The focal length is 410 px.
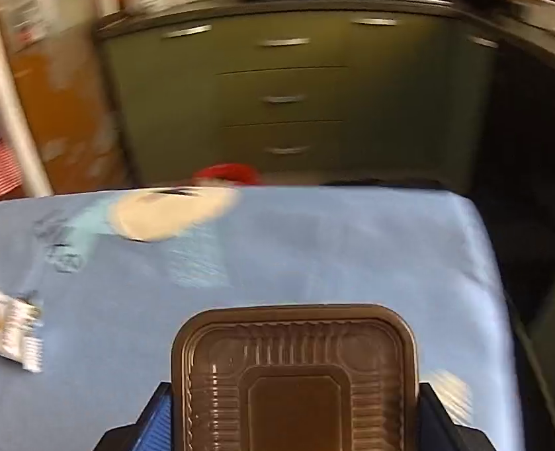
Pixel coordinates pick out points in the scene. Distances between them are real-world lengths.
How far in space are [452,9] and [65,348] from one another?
150.0cm

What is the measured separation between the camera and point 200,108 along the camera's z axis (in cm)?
148.4

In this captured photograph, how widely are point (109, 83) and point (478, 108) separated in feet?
4.31

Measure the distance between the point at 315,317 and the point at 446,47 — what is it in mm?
1495

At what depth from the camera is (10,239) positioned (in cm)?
37.0

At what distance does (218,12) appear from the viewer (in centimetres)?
126.9

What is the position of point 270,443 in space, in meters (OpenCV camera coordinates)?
(-0.002, 0.059, 0.099)

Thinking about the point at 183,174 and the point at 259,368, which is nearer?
the point at 259,368

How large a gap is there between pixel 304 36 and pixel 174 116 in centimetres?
57.0

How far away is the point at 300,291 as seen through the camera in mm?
295

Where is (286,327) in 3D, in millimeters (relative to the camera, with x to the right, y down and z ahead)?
(3, 29, 113)

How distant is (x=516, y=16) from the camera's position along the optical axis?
3.821 feet

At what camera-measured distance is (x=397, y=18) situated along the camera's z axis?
4.124ft

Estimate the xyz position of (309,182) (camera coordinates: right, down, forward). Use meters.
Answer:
(0.130, -0.178, 1.680)

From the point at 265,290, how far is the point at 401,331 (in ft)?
0.65

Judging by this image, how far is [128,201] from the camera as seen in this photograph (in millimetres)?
374

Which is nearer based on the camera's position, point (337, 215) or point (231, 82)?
point (337, 215)

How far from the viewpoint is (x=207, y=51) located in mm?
1350

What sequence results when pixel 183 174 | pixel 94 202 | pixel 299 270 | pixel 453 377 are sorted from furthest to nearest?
pixel 183 174 > pixel 94 202 > pixel 299 270 > pixel 453 377

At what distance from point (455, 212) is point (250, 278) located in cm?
18.2

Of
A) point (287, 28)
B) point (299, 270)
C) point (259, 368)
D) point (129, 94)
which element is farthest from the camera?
point (129, 94)

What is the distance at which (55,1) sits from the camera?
100.8 centimetres
